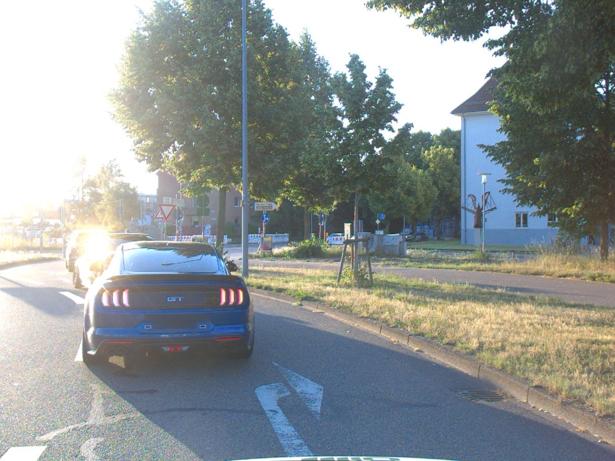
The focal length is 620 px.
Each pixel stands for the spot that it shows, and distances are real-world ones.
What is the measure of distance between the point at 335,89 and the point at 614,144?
987 centimetres

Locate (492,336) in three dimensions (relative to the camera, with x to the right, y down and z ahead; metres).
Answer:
(2.59, 1.41, 8.64)

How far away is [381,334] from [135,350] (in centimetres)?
468

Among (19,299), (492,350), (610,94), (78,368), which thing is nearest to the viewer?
(78,368)

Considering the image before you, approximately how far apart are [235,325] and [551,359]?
11.7 feet

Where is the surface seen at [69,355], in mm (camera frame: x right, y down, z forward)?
(-3049, 1526, 8021)

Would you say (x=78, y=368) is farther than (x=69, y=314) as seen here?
No

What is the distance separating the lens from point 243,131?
22.3 m

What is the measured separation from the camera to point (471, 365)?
7088 mm

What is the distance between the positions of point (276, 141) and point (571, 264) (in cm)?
1212

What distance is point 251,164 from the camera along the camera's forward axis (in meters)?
22.2

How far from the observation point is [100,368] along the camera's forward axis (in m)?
6.86

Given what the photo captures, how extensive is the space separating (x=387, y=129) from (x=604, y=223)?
8.90 metres

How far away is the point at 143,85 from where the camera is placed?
21.5 meters

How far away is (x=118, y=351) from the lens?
6.26m

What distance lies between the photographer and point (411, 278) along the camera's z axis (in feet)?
66.7

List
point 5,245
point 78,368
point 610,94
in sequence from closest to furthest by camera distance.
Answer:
point 78,368, point 610,94, point 5,245

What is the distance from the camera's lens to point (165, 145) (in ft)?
74.3

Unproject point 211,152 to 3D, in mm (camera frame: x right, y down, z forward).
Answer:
(-3268, -2535, 21187)

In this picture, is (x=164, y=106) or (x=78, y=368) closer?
(x=78, y=368)

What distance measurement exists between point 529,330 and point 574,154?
11206 mm

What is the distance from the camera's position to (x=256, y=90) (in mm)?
21424

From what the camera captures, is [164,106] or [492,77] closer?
[492,77]
